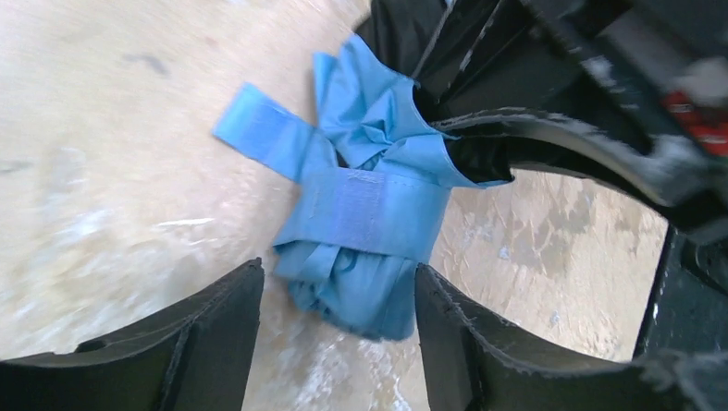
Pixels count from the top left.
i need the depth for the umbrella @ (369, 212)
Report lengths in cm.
Roughly 14.9 cm from the viewpoint.

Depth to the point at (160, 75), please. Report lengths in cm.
It's 17.8 cm away.

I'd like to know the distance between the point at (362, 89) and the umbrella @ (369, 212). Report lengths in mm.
I get 68 mm.

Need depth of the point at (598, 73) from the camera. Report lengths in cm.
It's 9.7 cm away.

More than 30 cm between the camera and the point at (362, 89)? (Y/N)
N

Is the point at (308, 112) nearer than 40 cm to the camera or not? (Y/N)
Y

